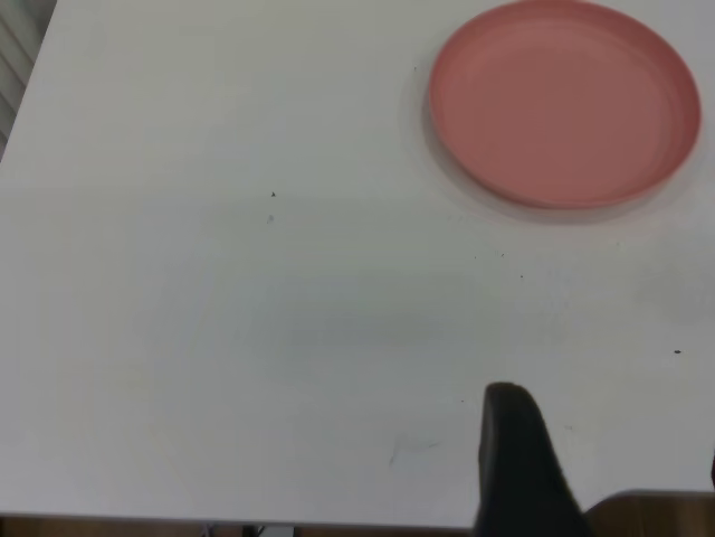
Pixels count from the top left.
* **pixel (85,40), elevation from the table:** 0 cm
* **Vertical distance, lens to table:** 44 cm
